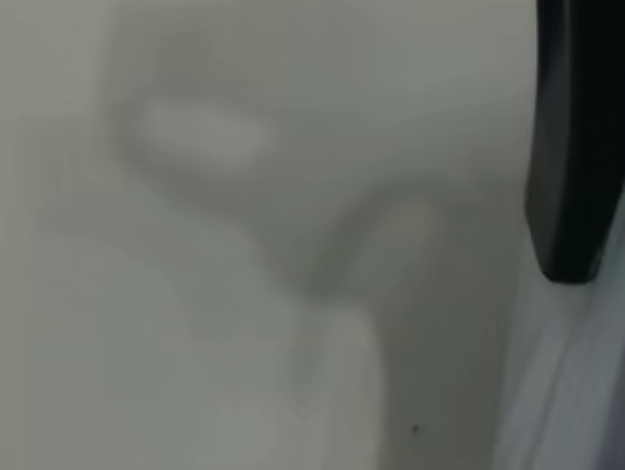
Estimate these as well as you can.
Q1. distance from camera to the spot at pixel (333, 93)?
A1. ~278 millimeters

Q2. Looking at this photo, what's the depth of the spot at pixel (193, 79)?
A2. ~280 millimeters

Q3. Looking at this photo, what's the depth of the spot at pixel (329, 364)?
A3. ~262 millimeters

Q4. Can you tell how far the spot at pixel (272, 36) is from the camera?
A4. ~282 millimeters

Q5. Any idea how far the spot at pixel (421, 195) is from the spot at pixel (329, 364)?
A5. ~44 millimeters

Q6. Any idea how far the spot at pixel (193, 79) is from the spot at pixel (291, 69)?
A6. ~23 millimeters

